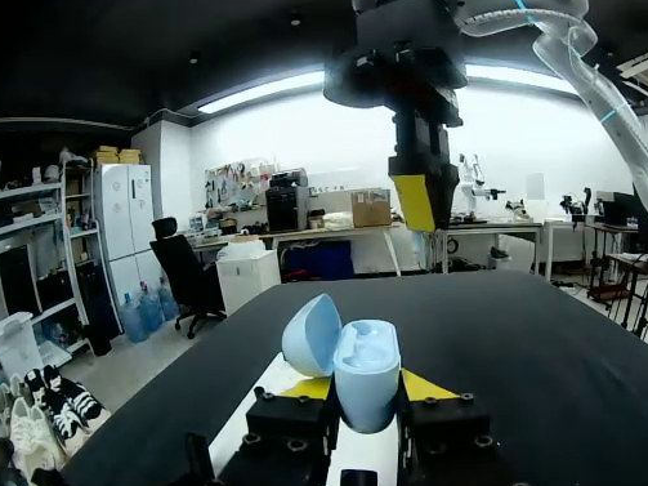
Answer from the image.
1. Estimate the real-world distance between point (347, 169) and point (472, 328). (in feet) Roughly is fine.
10
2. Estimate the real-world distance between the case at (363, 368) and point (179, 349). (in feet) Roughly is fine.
8
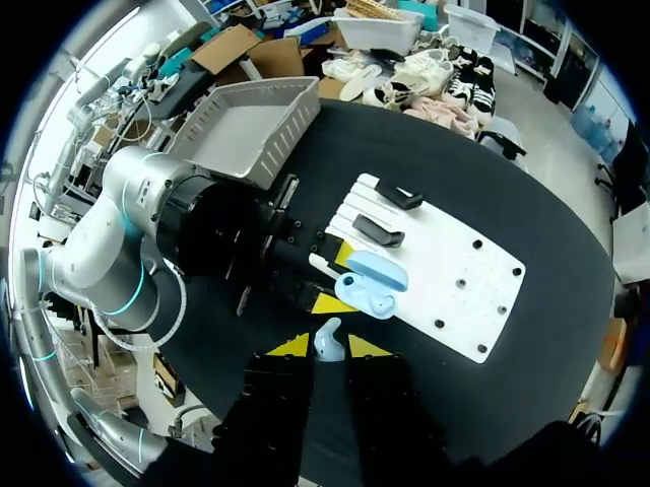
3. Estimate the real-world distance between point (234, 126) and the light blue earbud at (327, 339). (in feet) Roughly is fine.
2
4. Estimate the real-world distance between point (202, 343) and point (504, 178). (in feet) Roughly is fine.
2
